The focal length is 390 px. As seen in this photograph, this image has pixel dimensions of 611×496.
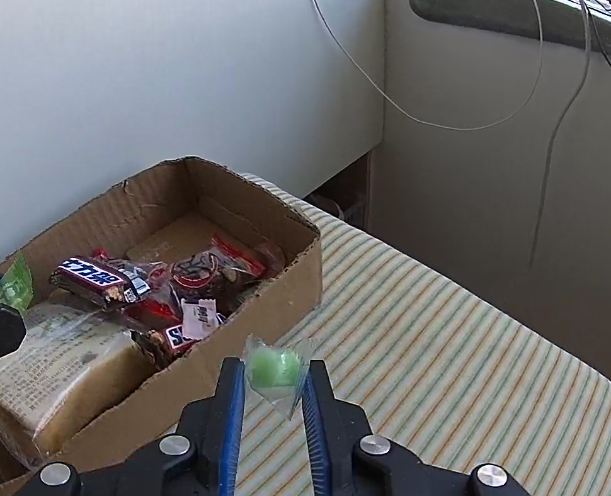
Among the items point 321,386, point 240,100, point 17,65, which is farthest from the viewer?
point 240,100

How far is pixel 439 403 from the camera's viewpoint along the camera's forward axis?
212mm

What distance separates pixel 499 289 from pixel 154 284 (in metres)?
0.601

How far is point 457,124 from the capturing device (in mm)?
547

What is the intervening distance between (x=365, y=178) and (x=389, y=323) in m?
0.530

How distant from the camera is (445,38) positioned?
479 mm

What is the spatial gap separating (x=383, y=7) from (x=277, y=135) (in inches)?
11.20

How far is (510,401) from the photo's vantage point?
20.7 cm

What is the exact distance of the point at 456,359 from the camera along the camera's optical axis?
0.232 meters

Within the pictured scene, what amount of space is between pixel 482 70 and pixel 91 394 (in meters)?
0.575

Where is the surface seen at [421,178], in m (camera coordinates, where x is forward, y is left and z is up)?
(0.656, -0.206, 0.123)

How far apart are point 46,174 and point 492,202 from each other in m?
0.597

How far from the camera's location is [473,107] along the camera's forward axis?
51.0 centimetres

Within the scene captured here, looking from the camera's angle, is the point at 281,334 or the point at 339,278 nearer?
the point at 281,334

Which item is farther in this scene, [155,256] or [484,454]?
[155,256]

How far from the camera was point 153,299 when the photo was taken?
236 mm

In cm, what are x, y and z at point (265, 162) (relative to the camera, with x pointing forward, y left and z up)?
(48.2, 4.9, 10.9)

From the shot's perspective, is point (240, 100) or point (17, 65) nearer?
point (17, 65)

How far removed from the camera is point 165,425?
20.0 cm

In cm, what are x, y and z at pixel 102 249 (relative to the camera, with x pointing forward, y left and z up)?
(29.4, 16.9, 0.0)

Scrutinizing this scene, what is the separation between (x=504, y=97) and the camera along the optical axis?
46.6cm

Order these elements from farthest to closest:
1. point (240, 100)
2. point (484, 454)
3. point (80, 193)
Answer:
point (240, 100) > point (80, 193) > point (484, 454)

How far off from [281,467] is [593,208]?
52.4 centimetres
